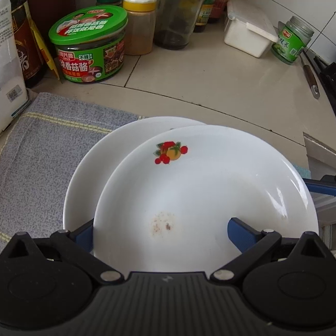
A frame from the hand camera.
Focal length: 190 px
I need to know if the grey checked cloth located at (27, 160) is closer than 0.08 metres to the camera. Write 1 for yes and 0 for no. 0
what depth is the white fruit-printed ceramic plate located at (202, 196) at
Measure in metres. approximately 0.156 metres
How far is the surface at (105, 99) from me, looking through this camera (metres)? approximately 0.222 metres
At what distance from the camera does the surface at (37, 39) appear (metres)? approximately 0.141 metres
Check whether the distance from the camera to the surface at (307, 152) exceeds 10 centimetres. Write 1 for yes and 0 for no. 1
